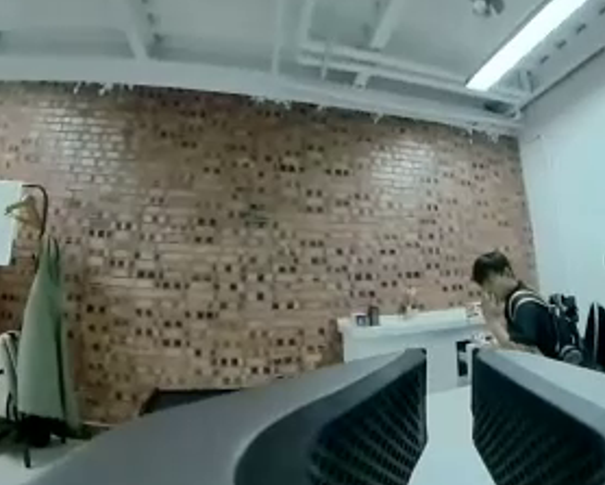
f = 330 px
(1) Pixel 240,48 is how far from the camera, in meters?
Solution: Approximately 2.49 metres.
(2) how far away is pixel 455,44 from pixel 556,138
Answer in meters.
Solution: About 1.18 metres apart.
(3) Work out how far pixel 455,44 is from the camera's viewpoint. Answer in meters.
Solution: 2.02 metres from the camera.
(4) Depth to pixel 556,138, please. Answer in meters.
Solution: It's about 2.04 metres away.
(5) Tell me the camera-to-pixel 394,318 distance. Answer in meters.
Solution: 2.24 metres, roughly.
